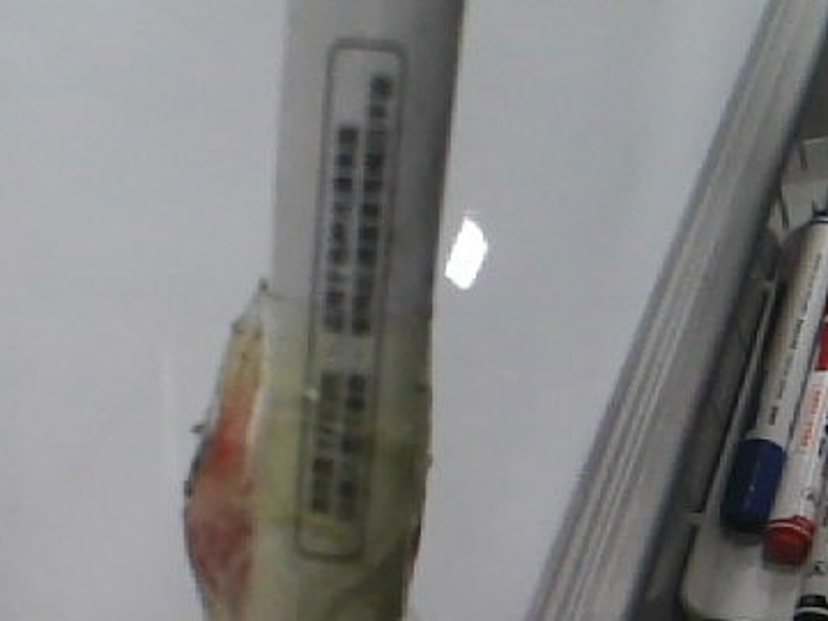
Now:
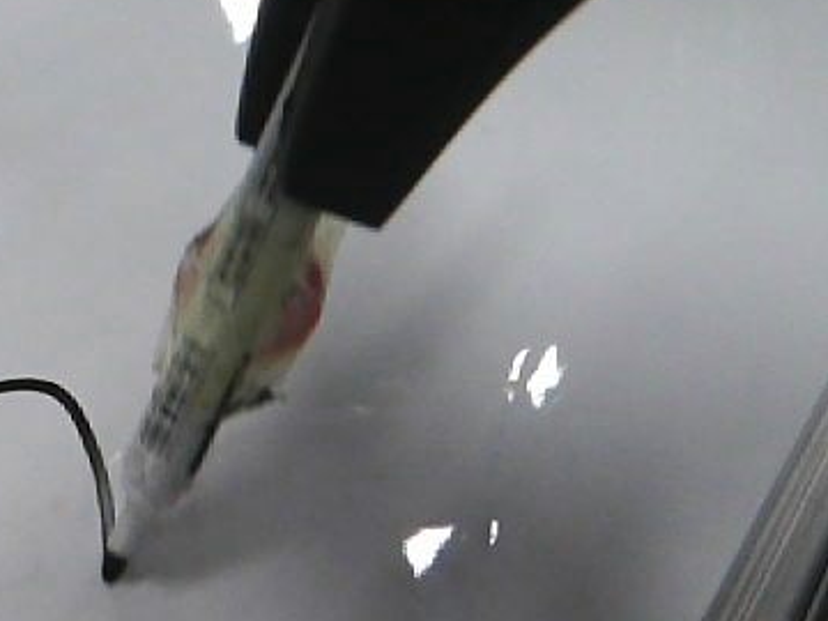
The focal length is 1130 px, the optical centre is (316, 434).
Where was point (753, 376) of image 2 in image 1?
[620, 151]
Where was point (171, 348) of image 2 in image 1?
moved
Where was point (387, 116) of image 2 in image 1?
out of view
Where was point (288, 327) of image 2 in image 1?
moved
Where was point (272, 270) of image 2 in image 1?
moved
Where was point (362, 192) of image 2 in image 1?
moved
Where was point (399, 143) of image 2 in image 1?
moved
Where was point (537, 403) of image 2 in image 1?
hidden
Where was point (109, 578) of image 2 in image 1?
moved
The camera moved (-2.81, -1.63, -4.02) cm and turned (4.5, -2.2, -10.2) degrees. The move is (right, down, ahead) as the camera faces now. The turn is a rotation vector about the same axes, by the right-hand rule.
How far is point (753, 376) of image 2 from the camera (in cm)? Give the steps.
In image 1: (620, 151)
Lens distortion: small
With the camera's turn undone = (620, 151) rotated by (-4.5, 2.2, 10.2) degrees = (700, 302)
Disparity in y = 302 - 376 = -74 px
Pixels from centre = 302 - 434 = -132 px
Depth = (focal length × move down - pixels from centre × move ahead) / disparity = (1130 × (-1.63) - (-132) × (-4.02)) / (-74) = (-1841.9 - 530.64) / (-74) = -2372.54 / (-74) = 32.1 cm
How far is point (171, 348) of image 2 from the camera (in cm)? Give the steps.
In image 1: it moved, so can't triangulate
Estimated depth ≈ 21.4 cm
